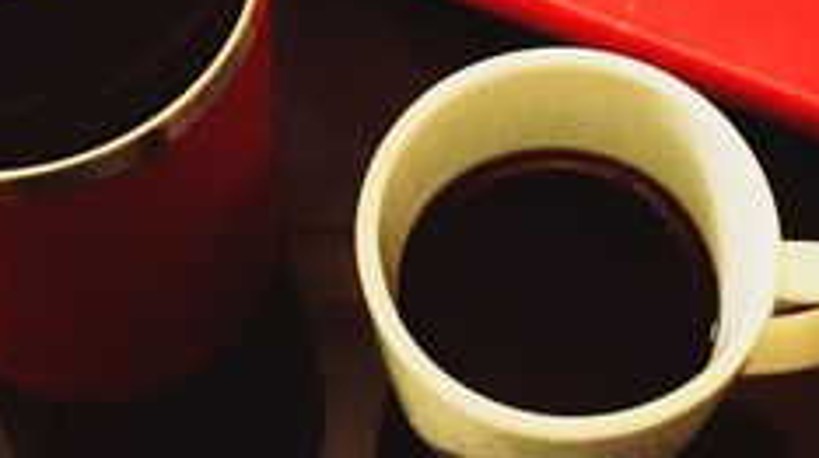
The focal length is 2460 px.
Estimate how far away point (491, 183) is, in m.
0.521
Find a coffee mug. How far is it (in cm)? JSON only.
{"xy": [565, 263], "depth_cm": 51.8}
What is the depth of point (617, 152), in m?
0.519
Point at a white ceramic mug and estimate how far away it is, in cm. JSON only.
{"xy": [663, 148], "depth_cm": 50.8}
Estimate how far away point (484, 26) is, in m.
0.571
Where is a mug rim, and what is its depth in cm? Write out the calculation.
Location: (537, 417)
Edges: (362, 190), (771, 312)
Size in pixels = √((771 − 362)² + (312 − 190)²) = 427 px
True size ≈ 8.0 cm
Depth = focal length × true size ÷ size in pixels = 2460 × 8.0 ÷ 427 = 46.1 cm
